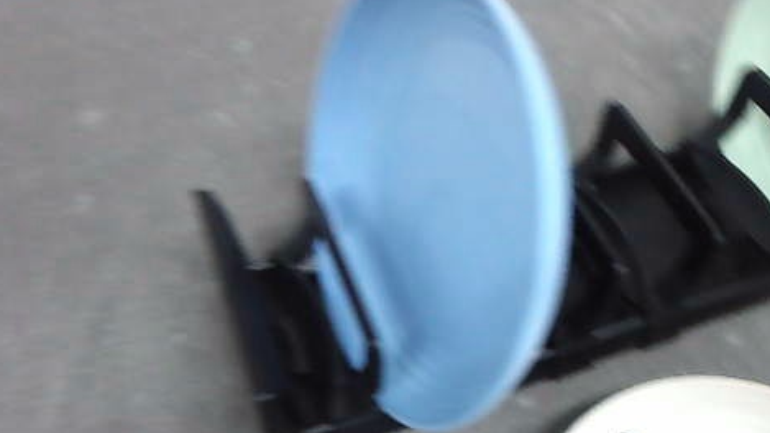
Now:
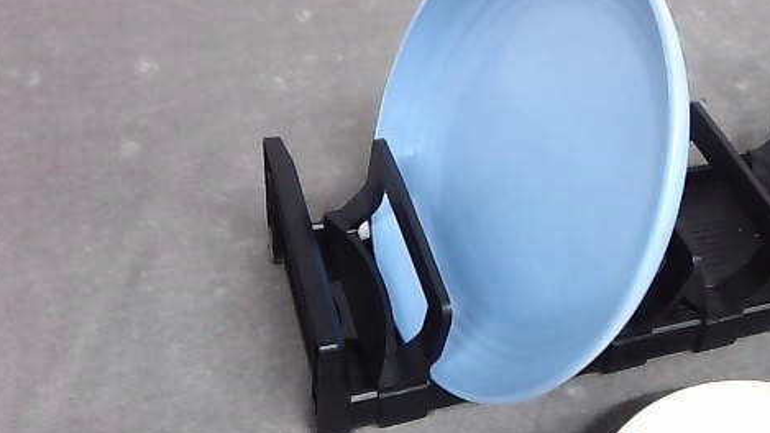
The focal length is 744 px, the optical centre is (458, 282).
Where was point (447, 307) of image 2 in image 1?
[378, 340]
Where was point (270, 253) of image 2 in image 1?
[223, 295]
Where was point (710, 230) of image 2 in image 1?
[645, 227]
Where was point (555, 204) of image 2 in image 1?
[474, 234]
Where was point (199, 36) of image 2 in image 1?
[143, 80]
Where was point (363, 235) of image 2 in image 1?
[307, 270]
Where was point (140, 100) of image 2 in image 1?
[89, 153]
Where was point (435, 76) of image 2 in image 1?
[359, 110]
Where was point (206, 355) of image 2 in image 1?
[168, 402]
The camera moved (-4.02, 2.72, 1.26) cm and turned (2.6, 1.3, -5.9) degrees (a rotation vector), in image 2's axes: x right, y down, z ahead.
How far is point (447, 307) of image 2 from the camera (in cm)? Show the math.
In image 1: (378, 340)
Lens distortion: small
Corrected for the turn = (378, 340) rotated by (-2.6, -1.3, 5.9) degrees = (353, 365)
Parallax in x = 353 - 447 = -94 px
Pixels from centre = 353 - 458 = -105 px
Depth = (focal length * move right - pixels from centre * move ahead) / parallax = (744 * (-4.02) - (-105) * 1.26) / (-94) = (-2990.88 - (-132.3)) / (-94) = -2858.58 / (-94) = 30.4 cm
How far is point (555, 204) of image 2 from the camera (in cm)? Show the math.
In image 1: (474, 234)
Lens distortion: small
Corrected for the turn = (474, 234) rotated by (-2.6, -1.3, 5.9) degrees = (460, 269)
Parallax in x = 460 - 555 = -95 px
Pixels from centre = 460 - 458 = 2 px
Depth = (focal length * move right - pixels from centre * move ahead) / parallax = (744 * (-4.02) - 2 * 1.26) / (-95) = (-2990.88 - 2.52) / (-95) = -2993.4 / (-95) = 31.5 cm
